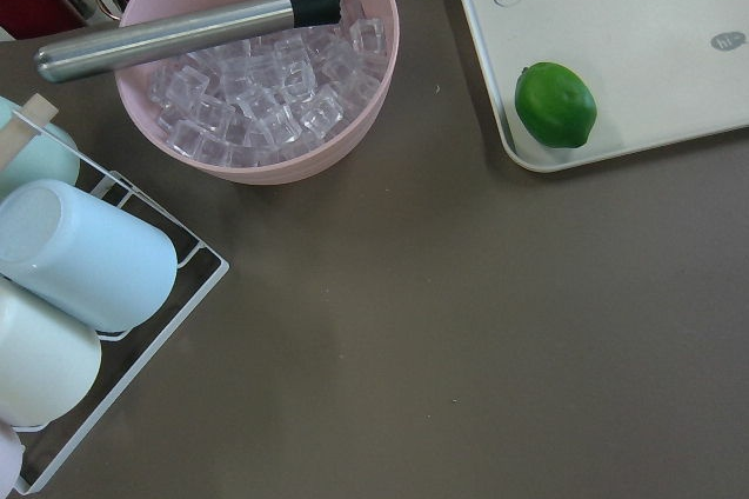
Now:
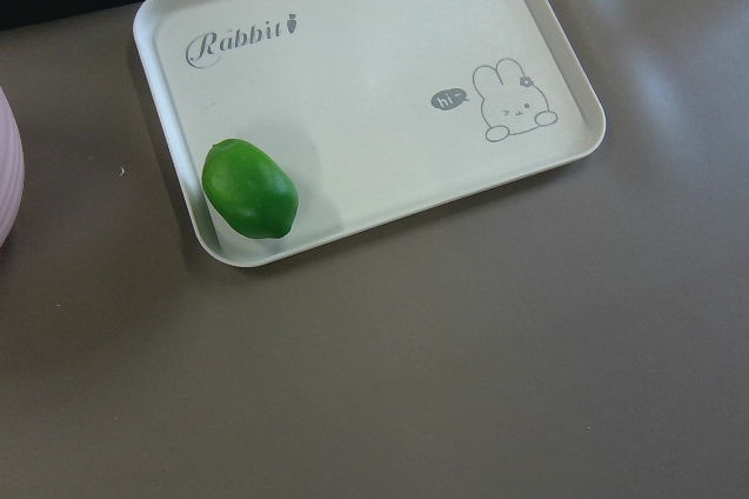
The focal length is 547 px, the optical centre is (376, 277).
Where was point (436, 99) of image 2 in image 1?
[716, 40]
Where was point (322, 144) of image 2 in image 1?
[608, 74]
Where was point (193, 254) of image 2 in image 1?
[493, 159]
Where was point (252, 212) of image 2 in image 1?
[559, 121]
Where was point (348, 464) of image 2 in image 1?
[618, 342]
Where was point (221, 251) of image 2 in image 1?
[520, 157]
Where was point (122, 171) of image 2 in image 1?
[438, 89]
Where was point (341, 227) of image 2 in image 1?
[623, 146]
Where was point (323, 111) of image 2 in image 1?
[610, 46]
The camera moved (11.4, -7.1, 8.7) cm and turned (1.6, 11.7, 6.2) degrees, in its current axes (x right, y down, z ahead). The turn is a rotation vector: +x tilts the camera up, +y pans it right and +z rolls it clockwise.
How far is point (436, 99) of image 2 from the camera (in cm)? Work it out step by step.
In image 1: (716, 40)
Lens distortion: small
Without the rotation = (716, 40) rotated by (-1.6, -11.7, -6.2) degrees = (551, 52)
Parallax in x = 551 - 436 = 115 px
Pixels from centre = 551 - 376 = 175 px
Depth = (focal length * move right - pixels from centre * move ahead) / parallax = (547 * 11.4 - 175 * 8.7) / 115 = (6235.8 - 1522.5) / 115 = 4713.3 / 115 = 41.0 cm
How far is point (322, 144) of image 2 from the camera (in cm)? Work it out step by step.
In image 1: (608, 74)
Lens distortion: small
Without the rotation = (608, 74) rotated by (-1.6, -11.7, -6.2) degrees = (463, 86)
Parallax in x = 463 - 322 = 141 px
Pixels from centre = 463 - 376 = 87 px
Depth = (focal length * move right - pixels from centre * move ahead) / parallax = (547 * 11.4 - 87 * 8.7) / 141 = (6235.8 - 756.9) / 141 = 5478.9 / 141 = 38.9 cm
